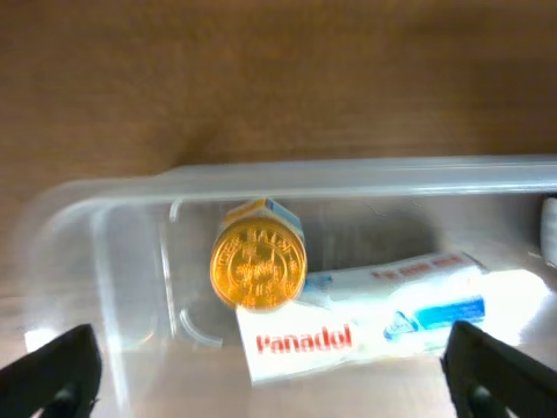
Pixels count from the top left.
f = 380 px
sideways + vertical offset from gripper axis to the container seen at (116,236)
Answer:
left: 9.0 centimeters / down: 3.5 centimeters
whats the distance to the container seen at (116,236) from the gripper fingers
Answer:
15.0 centimeters
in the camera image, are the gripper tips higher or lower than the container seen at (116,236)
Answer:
lower
